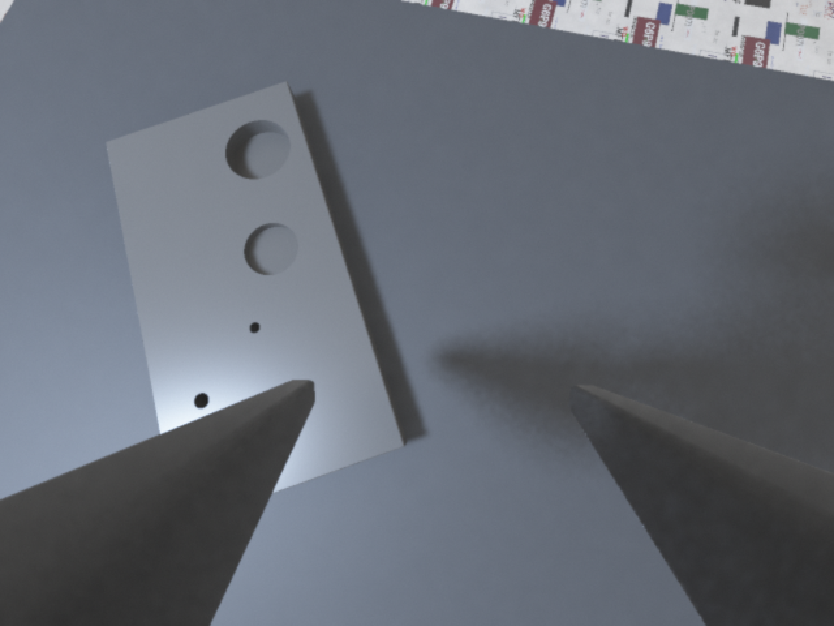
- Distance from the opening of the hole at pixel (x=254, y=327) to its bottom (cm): 0.7
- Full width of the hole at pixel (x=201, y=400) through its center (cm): 0.7
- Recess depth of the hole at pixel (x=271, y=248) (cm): 0.5
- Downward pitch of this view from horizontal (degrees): 78
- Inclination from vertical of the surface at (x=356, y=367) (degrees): 90
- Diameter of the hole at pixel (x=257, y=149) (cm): 3.4
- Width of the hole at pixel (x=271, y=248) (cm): 2.7
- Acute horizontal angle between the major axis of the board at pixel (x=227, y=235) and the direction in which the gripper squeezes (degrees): 70
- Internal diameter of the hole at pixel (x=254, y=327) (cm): 0.5
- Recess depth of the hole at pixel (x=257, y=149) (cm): 0.9
